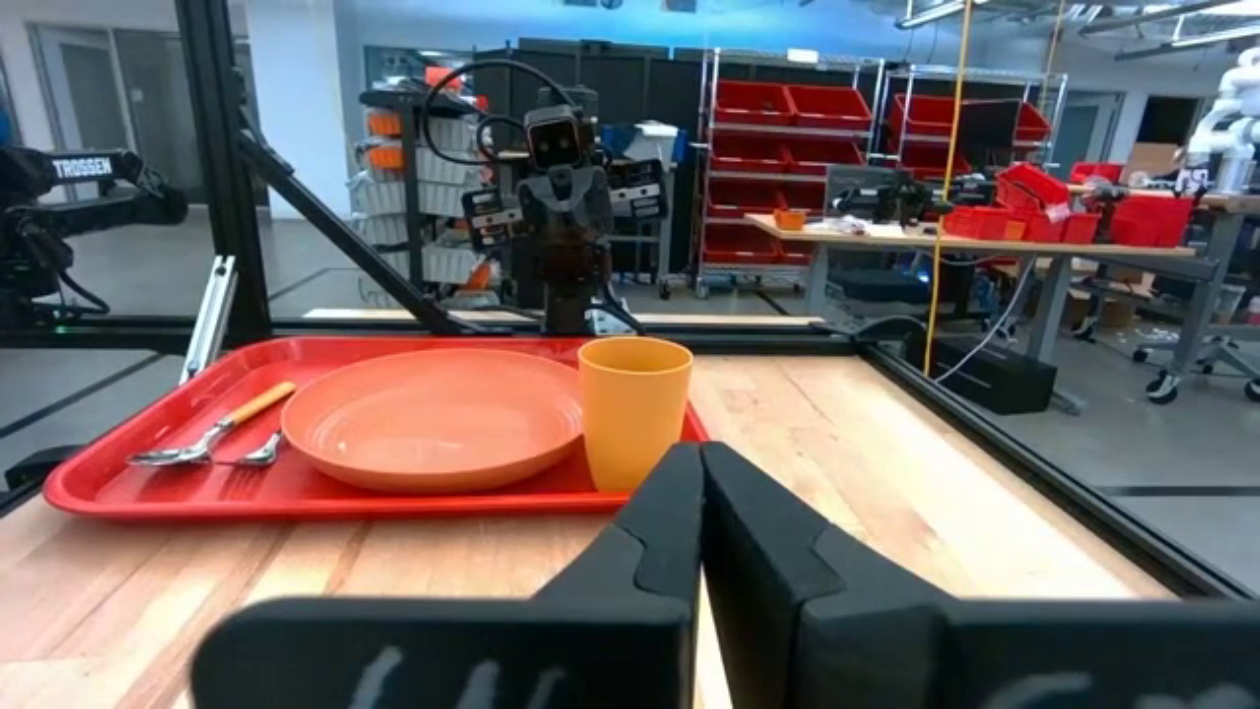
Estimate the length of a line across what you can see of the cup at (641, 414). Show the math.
Actual span ≈ 6.6 cm
Edge pixels: (583, 414), (684, 414)
Span in the image = 684 - 583 = 101 px
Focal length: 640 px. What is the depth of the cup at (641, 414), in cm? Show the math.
Depth = focal length * actual span / span in the image = 640 * 6.6 / 101 = 41.8 cm
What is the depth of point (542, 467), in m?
0.448
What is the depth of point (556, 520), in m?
0.420
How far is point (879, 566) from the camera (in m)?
0.064
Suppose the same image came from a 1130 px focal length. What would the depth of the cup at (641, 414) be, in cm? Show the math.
Depth = focal length * actual span / span in the image = 1130 * 6.6 / 101 = 73.8 cm
